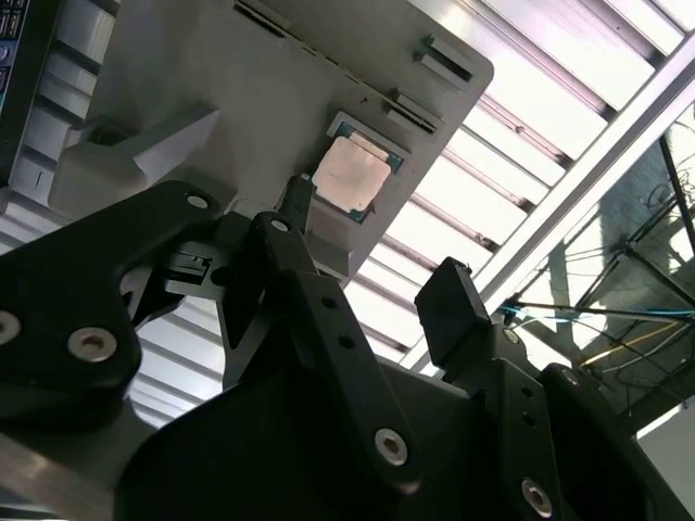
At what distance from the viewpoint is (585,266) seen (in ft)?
4.192

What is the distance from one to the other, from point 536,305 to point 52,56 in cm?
129.4

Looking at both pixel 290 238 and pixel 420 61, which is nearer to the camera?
pixel 290 238

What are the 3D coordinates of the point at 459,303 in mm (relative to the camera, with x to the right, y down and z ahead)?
(36, 15, 137)

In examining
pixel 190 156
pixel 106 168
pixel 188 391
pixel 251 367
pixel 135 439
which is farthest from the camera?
pixel 188 391

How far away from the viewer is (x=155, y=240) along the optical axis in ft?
0.293

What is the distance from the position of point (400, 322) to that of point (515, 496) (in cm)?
30.7

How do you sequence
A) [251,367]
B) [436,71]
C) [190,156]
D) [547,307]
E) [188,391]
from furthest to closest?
1. [547,307]
2. [188,391]
3. [190,156]
4. [436,71]
5. [251,367]

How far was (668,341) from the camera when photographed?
1.374 meters

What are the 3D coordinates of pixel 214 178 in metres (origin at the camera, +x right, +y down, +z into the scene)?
(-0.093, -0.056, 0.304)

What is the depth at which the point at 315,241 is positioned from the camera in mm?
316

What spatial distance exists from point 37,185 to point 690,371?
1797mm

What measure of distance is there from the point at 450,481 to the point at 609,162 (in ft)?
1.003

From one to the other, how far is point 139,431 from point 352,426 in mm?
32

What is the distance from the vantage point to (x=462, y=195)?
31.7 cm

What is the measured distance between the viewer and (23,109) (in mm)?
272

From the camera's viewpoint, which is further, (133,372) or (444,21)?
(444,21)

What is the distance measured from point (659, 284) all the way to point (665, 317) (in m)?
0.322

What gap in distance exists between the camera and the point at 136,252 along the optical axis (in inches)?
3.28

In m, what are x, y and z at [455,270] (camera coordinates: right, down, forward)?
(0.037, 0.005, 0.147)

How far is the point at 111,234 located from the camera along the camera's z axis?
8.4 cm

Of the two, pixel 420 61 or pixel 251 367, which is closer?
pixel 251 367

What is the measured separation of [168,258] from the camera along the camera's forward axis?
10.1 centimetres
